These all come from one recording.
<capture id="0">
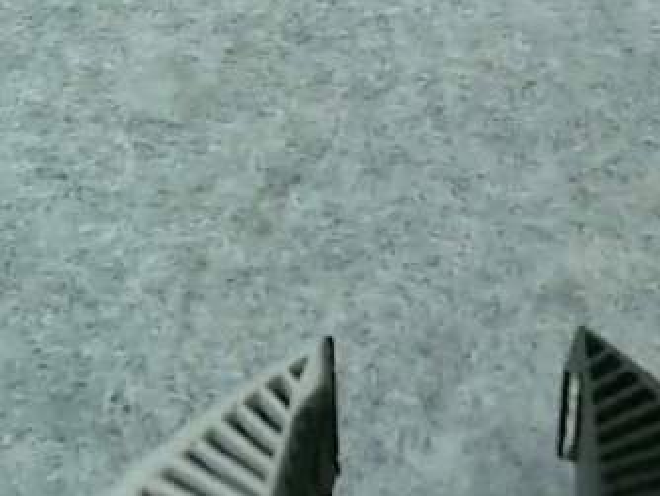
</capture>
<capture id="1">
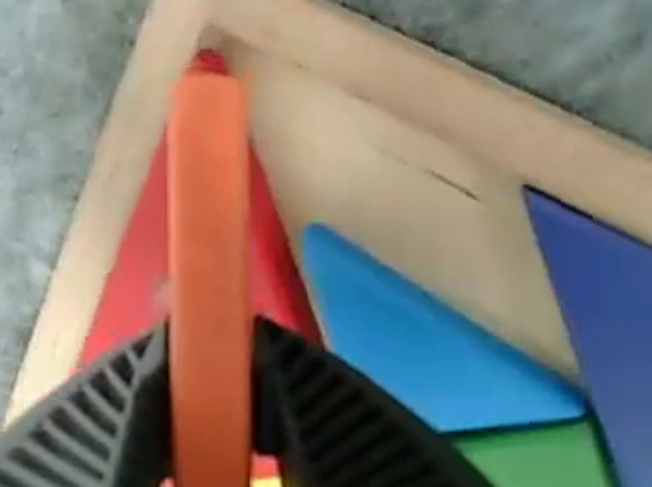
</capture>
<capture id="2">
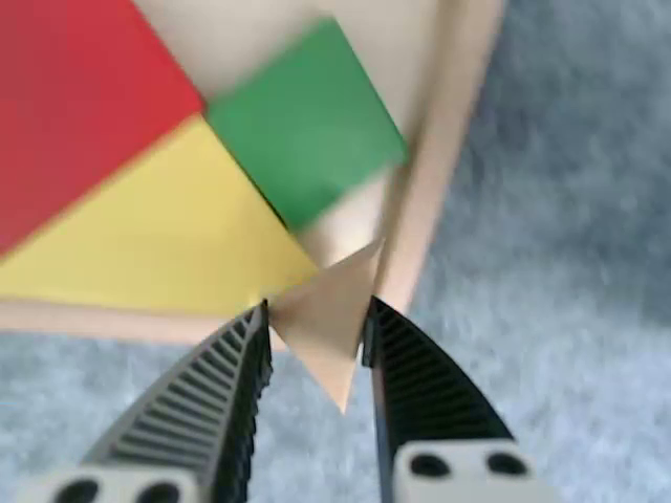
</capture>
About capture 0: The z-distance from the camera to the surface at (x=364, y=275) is 225 millimeters.
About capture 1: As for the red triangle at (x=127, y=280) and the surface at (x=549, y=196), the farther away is the red triangle at (x=127, y=280).
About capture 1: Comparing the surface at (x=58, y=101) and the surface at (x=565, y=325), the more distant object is the surface at (x=58, y=101).
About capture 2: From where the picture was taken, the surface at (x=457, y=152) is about 124 millimeters away.
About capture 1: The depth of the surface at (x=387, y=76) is 128 millimeters.
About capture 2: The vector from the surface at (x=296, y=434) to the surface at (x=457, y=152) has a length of 109 millimeters.
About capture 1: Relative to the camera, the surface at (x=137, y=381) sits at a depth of 109 millimeters.
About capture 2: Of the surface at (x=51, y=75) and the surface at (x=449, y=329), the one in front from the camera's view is the surface at (x=51, y=75).
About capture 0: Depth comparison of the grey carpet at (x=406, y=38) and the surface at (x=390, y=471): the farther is the grey carpet at (x=406, y=38).
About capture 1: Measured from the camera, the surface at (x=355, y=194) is 140 millimeters away.
